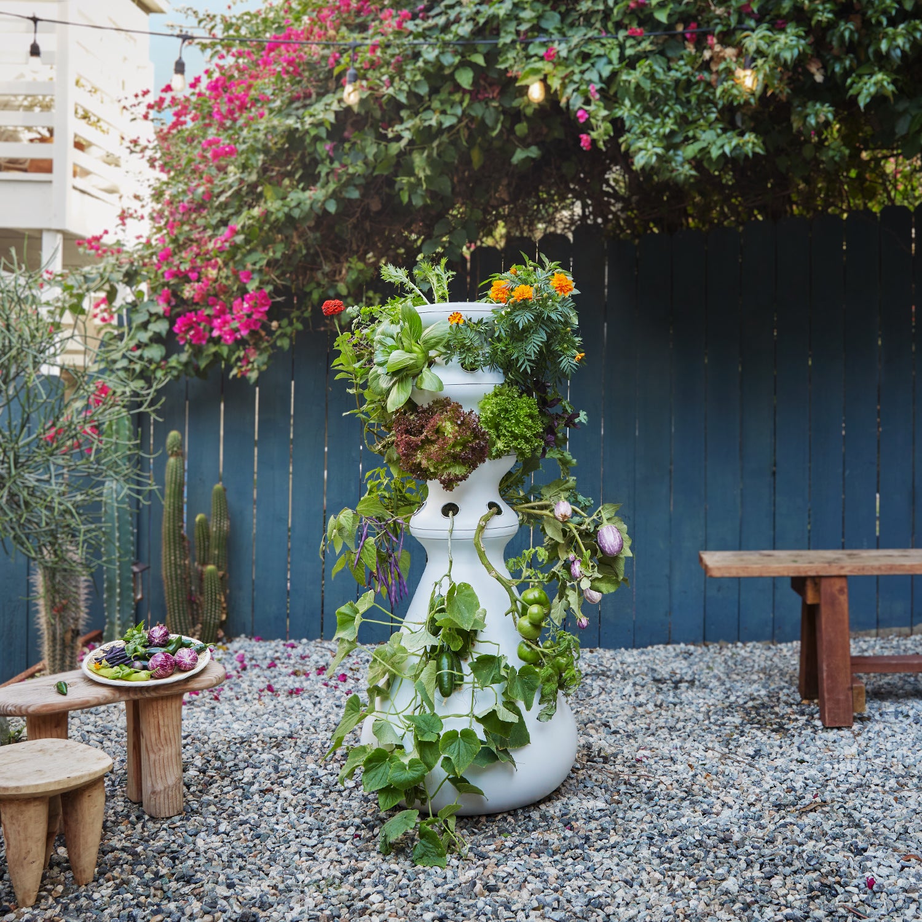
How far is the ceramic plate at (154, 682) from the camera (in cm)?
218.4
